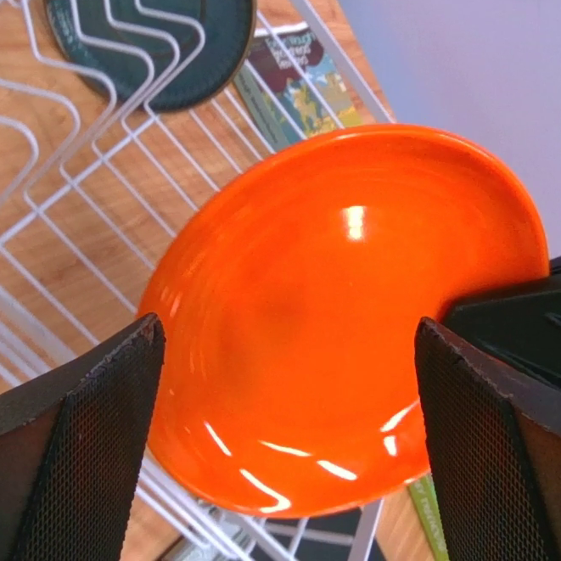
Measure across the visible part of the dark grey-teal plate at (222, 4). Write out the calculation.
True size: about 13.3 cm
Opposite edges: (53, 31), (252, 31)
Size in pixels = 252 - 53 = 199 px
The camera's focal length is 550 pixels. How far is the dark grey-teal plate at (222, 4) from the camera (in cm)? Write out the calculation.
Distance = focal length * true size / size in pixels = 550 * 13.3 / 199 = 36.8 cm
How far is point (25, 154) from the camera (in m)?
0.33
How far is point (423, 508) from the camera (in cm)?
47.4
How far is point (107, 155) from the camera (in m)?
0.37
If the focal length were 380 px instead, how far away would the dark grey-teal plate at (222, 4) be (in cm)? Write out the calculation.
Distance = focal length * true size / size in pixels = 380 * 13.3 / 199 = 25.4 cm
